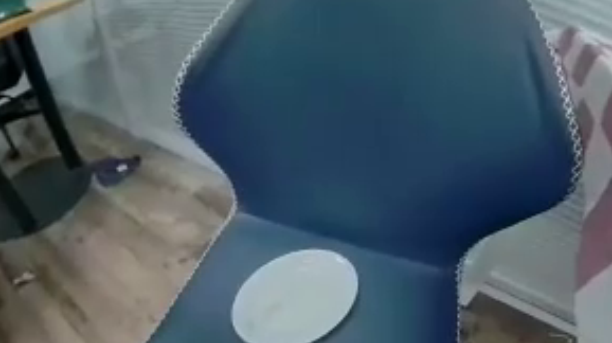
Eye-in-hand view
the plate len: 18.2 centimetres
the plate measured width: 12.8 centimetres
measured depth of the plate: 42.9 centimetres
